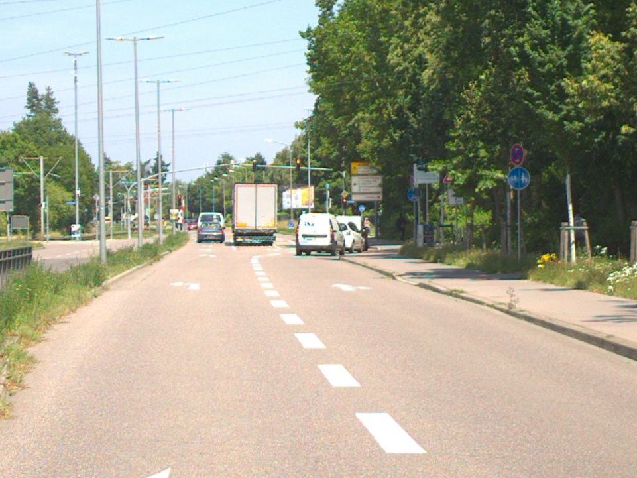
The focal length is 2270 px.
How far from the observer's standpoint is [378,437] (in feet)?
52.8

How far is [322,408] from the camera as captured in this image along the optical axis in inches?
720

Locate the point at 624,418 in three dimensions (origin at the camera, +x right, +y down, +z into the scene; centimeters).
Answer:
(239, 140, 1785)

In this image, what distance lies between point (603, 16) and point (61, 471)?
38738 millimetres

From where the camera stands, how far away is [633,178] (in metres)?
71.4

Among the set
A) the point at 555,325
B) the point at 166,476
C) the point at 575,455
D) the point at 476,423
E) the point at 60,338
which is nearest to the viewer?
the point at 166,476

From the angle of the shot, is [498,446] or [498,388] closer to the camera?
[498,446]

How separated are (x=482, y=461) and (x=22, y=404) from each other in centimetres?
431

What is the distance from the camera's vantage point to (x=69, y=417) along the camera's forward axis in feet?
57.0

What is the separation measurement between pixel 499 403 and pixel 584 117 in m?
33.1

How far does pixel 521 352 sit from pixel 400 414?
342 inches

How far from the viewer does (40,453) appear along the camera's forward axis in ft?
48.1

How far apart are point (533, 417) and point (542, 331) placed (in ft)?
43.3

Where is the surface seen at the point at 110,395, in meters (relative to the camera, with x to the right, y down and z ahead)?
(-1.79, 1.34, 19.54)

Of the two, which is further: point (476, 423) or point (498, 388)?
point (498, 388)

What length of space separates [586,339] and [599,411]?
1059 centimetres

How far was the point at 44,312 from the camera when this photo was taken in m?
29.4

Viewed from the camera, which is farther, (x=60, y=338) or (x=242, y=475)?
(x=60, y=338)

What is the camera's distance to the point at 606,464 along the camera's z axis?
14.3m

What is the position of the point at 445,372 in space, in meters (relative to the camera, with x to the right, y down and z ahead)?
(1.28, 1.34, 23.06)

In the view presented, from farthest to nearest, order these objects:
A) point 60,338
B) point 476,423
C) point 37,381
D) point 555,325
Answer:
point 555,325, point 60,338, point 37,381, point 476,423

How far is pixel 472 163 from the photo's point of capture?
7744cm

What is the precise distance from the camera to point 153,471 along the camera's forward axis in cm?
1357
